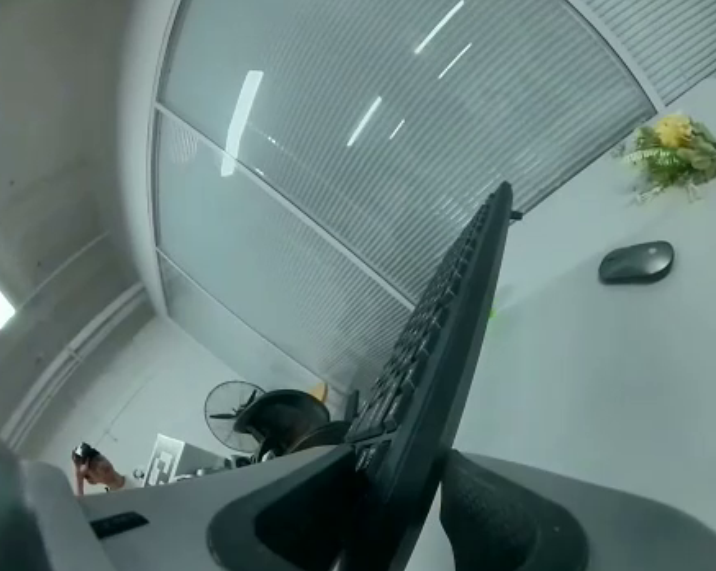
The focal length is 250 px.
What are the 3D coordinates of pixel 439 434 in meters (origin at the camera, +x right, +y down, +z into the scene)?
(0.033, 0.062, 0.087)

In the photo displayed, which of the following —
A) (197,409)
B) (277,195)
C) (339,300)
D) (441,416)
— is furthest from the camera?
(197,409)

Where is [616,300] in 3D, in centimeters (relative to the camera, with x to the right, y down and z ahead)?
(29.7, 0.4, 19.7)

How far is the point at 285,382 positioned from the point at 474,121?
199.3 cm

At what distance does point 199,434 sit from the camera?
1804 millimetres

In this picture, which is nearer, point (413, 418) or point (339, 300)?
point (413, 418)

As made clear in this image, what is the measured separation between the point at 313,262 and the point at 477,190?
0.71 m

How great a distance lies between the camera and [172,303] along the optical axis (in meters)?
1.97

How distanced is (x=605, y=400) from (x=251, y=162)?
47.11 inches

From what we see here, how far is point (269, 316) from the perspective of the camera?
146.0 centimetres

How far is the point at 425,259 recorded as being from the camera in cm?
86.3

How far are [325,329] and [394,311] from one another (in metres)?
0.44

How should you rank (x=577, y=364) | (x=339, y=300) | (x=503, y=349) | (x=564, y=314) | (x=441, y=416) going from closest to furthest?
(x=441, y=416) → (x=577, y=364) → (x=564, y=314) → (x=503, y=349) → (x=339, y=300)

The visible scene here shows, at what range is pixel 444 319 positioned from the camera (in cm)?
11.5

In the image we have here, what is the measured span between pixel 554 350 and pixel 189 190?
155.4 cm

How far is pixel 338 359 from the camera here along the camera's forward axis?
141.8cm

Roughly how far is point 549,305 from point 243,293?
4.904 ft

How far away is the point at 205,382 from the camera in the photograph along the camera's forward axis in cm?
207.5

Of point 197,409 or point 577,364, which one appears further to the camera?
point 197,409

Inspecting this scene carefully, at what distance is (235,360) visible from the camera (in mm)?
2072

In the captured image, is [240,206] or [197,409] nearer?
[240,206]

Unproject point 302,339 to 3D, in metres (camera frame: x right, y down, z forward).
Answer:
(-0.336, 0.315, 1.449)

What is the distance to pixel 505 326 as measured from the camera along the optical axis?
1.184ft
